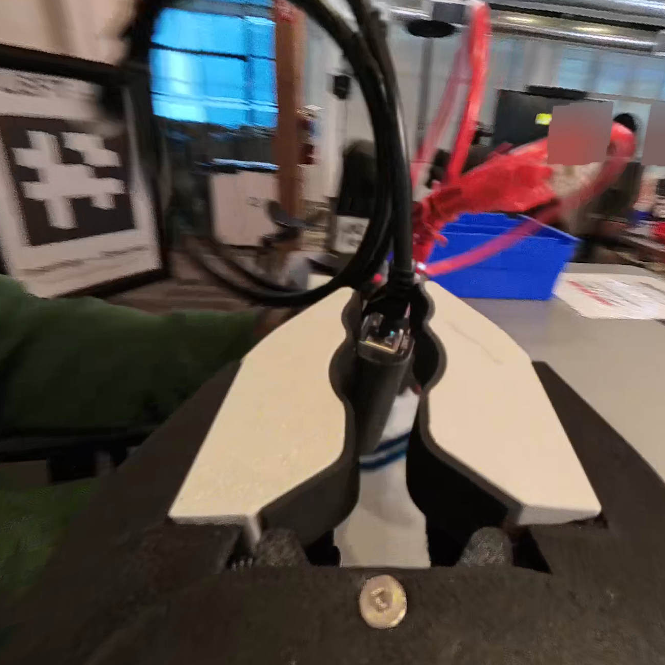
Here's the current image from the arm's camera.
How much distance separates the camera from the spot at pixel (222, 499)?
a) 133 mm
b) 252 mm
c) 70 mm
c) 70 mm
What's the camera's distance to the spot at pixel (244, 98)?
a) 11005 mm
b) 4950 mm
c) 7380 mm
b) 4950 mm
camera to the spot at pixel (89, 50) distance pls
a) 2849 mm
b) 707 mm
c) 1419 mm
a) 2849 mm
